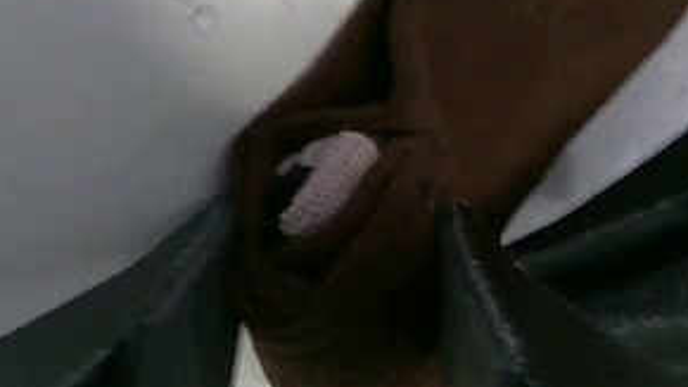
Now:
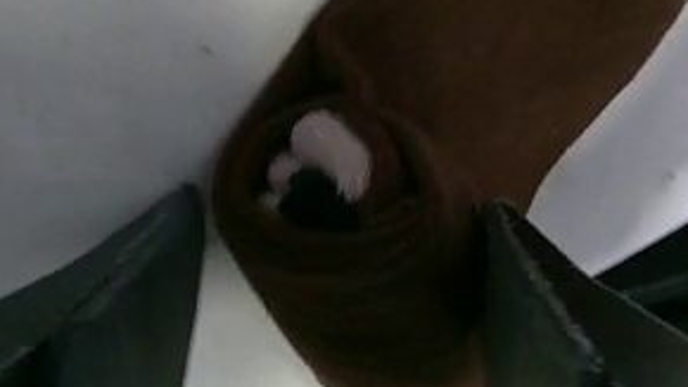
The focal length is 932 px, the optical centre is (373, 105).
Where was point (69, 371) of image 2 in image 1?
on the gripper
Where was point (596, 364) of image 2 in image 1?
on the gripper
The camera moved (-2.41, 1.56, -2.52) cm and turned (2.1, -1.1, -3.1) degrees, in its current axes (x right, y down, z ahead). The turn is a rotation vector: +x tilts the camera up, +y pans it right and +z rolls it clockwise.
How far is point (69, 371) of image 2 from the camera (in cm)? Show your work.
Same point in image 1: it moves with the camera, so can't triangulate
Estimated depth ≈ 8.5 cm
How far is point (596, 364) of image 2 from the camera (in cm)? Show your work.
Same point in image 1: it moves with the camera, so can't triangulate
Estimated depth ≈ 8.2 cm
